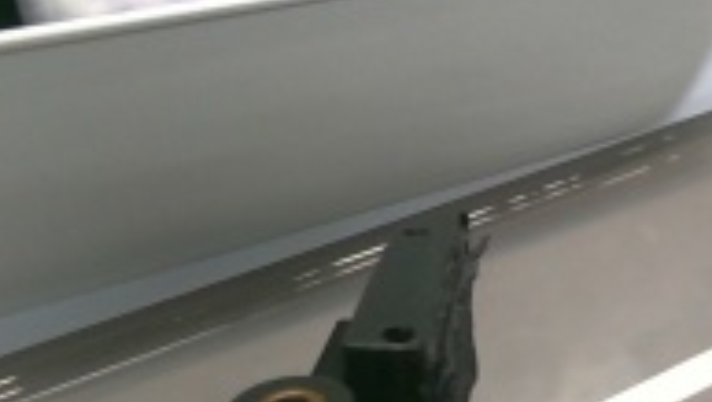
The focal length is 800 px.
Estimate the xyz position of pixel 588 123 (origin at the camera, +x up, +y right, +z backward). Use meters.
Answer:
(0.022, 0.065, -0.219)

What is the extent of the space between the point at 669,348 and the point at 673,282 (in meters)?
0.021

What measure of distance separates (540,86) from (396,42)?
0.049 metres

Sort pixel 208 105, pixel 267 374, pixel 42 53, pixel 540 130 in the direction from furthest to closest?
pixel 540 130
pixel 267 374
pixel 208 105
pixel 42 53

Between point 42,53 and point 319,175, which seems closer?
point 42,53

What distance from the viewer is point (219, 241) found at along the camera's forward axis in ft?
0.646

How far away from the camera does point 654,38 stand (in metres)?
0.200

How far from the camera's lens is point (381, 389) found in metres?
0.075

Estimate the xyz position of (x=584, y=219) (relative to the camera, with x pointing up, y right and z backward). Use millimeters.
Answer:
(-5, 63, -215)

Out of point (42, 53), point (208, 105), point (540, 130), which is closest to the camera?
point (42, 53)

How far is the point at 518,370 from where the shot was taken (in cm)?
18.4

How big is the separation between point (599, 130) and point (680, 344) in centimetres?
6.8

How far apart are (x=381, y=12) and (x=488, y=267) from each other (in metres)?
0.076

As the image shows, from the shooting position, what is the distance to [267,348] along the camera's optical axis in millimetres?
187

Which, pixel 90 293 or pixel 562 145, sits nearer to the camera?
pixel 90 293

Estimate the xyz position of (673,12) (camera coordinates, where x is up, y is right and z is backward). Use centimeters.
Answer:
(4.8, 8.0, -19.3)

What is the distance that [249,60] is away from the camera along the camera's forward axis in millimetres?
155

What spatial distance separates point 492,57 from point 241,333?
8.5 centimetres

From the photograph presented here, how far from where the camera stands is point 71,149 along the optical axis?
0.157m

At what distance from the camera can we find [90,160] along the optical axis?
6.34 inches

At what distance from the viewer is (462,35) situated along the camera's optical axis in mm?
170

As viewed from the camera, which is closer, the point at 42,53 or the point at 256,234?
the point at 42,53

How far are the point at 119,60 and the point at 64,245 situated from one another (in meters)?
0.050
